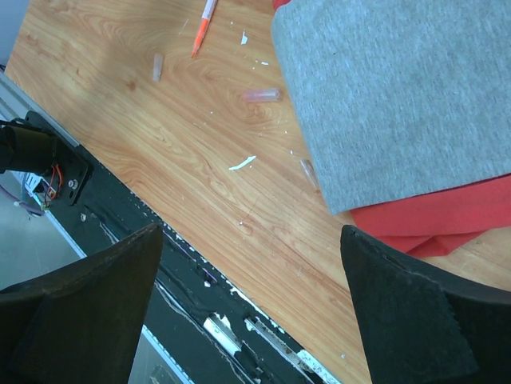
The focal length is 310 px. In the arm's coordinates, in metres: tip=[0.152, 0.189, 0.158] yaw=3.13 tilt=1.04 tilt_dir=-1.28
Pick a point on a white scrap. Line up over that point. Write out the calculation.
White scrap: at (241, 165)
Going straight down, the gripper lands at: (321, 226)
Gap right in the image ≈ -0.084 m
Gap up in the image ≈ 0.063 m
Image right, in the arm's axes = (cos(yaw), sin(yaw)) = (cos(3.13), sin(3.13)) = (-1.000, 0.012)
Image up, in the arm's axes = (-sin(yaw), cos(yaw)) = (-0.012, -1.000)
Move = gap right · image right + gap up · image up = -0.084 · (-1.000, 0.012) + 0.063 · (-0.012, -1.000) = (0.083, -0.064) m
New position = tip + move = (0.152, 0.189) + (0.083, -0.064) = (0.235, 0.125) m
Distance to move = √(0.083² + (-0.064)²) = 0.105 m
Lined up before the move (within 0.02 m)? 0.105 ≥ 0.02, so no
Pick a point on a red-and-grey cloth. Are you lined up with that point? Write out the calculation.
Red-and-grey cloth: at (399, 89)
Going straight down, the gripper lands at: (321, 226)
Gap right in the image ≈ 0.071 m
Gap up in the image ≈ 0.101 m
Image right, in the arm's axes = (cos(yaw), sin(yaw)) = (cos(3.13), sin(3.13)) = (-1.000, 0.012)
Image up, in the arm's axes = (-sin(yaw), cos(yaw)) = (-0.012, -1.000)
Move = gap right · image right + gap up · image up = 0.071 · (-1.000, 0.012) + 0.101 · (-0.012, -1.000) = (-0.072, -0.100) m
New position = tip + move = (0.152, 0.189) + (-0.072, -0.100) = (0.080, 0.089) m
Distance to move = √((-0.072)² + (-0.100)²) = 0.123 m
Lined up (within 0.02 m)? 0.123 ≥ 0.02, so no
